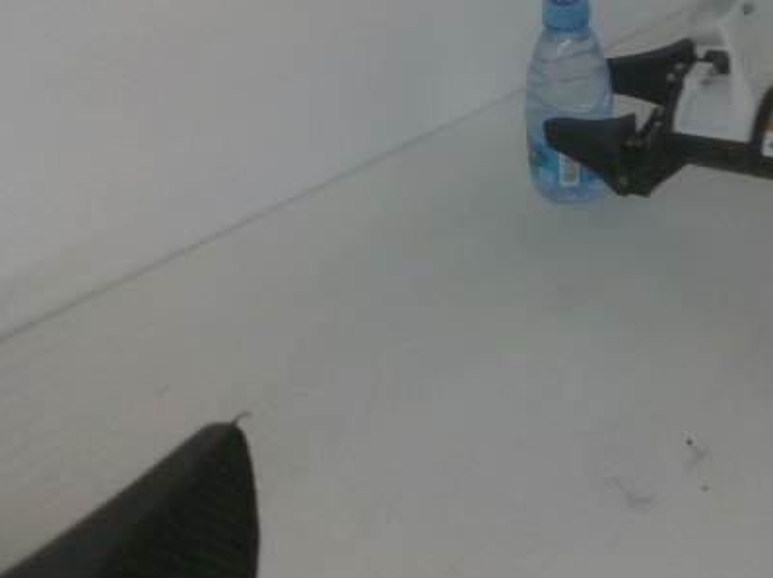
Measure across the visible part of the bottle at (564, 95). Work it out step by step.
Actual span ≈ 6.1 cm
Edge pixels: (525, 95), (610, 95)
Span in the image = 610 - 525 = 85 px
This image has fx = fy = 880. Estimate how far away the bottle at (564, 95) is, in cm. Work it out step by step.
Distance from the camera = focal length * actual span / span in the image = 880 * 6.1 / 85 = 63.2 cm
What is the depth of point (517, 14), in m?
0.75
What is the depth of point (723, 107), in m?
0.52
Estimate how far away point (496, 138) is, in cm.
75.0
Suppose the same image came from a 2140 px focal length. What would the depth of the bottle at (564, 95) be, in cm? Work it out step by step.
Distance from the camera = focal length * actual span / span in the image = 2140 * 6.1 / 85 = 153.6 cm
